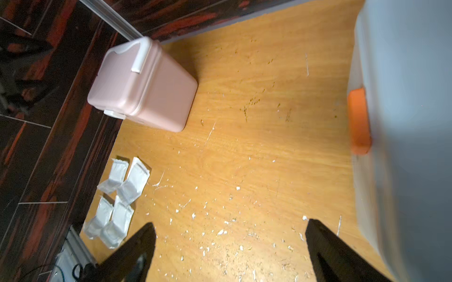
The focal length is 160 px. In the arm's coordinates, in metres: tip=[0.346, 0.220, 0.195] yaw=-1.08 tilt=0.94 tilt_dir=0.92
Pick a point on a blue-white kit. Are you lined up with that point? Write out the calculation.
Blue-white kit: pixel (403, 122)
Going straight down, the gripper lands at: (288, 215)
Offset right in the picture ≈ 0.103 m
Offset up in the picture ≈ 0.059 m
Picture right, in the arm's axes = (cos(yaw), sin(yaw)) = (cos(-1.08), sin(-1.08)) = (0.471, -0.882)
Picture up, in the arm's axes = (-sin(yaw), cos(yaw)) = (0.882, 0.471)
Move = offset right * picture right + offset up * picture up = 0.103 * (0.471, -0.882) + 0.059 * (0.882, 0.471) = (0.101, -0.063) m
Goal = tip + move = (0.346, 0.220) + (0.101, -0.063) = (0.447, 0.157) m
Length of the move = sqrt(0.101^2 + (-0.063)^2) = 0.119 m
Lined up (within 0.02 m)? 0.119 >= 0.02, so no
